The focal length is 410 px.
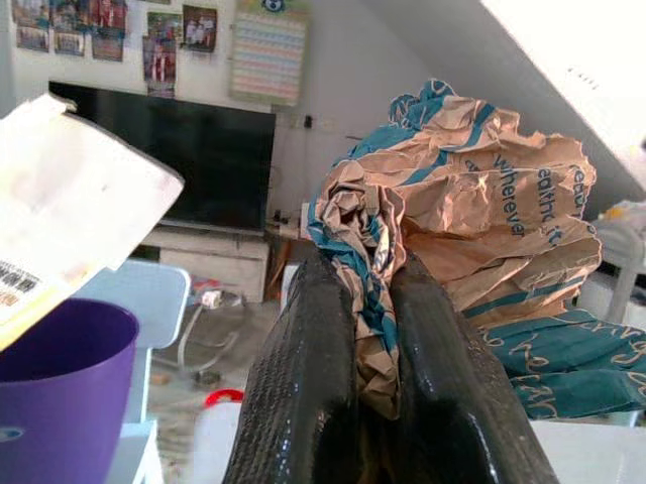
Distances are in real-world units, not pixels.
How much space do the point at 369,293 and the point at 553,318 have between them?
59 mm

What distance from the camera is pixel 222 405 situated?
318mm

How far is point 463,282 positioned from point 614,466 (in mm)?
349

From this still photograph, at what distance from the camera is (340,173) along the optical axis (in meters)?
0.100

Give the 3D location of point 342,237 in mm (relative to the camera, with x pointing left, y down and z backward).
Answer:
(-4, 1, -81)

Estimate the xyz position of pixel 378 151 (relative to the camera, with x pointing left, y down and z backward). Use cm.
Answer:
(-1.5, -2.2, -11.1)

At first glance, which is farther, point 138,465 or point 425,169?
point 138,465

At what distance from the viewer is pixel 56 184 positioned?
0.834 ft

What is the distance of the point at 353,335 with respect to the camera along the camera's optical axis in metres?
0.062

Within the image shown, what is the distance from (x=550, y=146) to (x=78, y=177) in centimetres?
26.2

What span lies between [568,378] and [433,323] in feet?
0.146

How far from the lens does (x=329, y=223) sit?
8.5 centimetres

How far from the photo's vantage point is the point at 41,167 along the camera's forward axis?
0.255 meters

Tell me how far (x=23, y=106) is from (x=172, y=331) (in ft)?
2.463

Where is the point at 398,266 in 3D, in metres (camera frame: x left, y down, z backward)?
(-0.014, 0.006, -0.075)

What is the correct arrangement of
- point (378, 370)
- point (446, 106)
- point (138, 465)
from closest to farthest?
1. point (378, 370)
2. point (446, 106)
3. point (138, 465)

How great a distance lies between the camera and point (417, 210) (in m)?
0.105

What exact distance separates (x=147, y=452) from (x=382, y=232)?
107.2cm

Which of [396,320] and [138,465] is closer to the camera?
[396,320]

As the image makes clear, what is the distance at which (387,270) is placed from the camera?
74mm

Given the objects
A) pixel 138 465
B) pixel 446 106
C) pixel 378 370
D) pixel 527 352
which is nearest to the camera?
pixel 378 370

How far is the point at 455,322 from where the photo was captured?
0.205 ft
